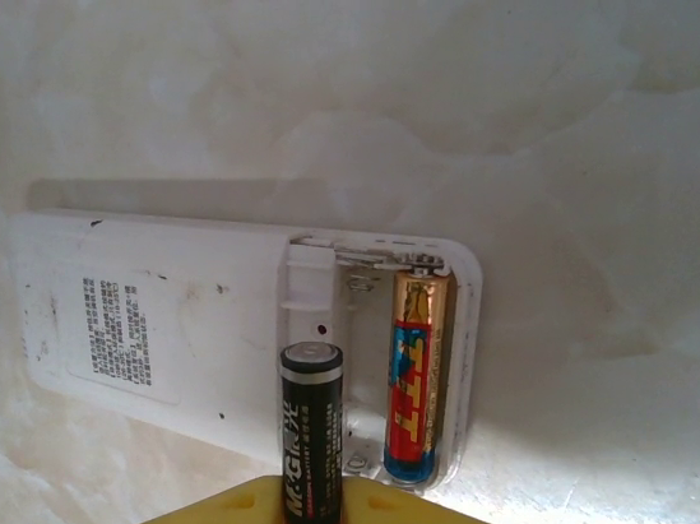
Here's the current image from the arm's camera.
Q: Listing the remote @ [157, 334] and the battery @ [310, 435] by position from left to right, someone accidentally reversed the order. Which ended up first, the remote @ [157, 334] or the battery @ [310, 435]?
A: the battery
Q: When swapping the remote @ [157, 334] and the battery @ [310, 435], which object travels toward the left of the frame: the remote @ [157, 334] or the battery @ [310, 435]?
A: the battery
